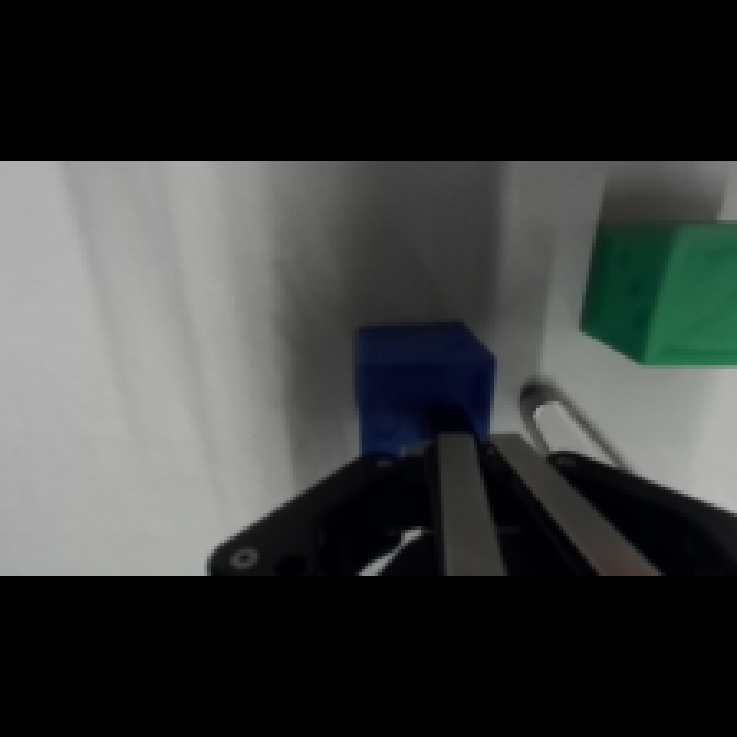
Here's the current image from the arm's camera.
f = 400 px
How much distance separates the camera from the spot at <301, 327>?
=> About 20.2 cm.
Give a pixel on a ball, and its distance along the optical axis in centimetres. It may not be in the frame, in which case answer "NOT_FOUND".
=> NOT_FOUND
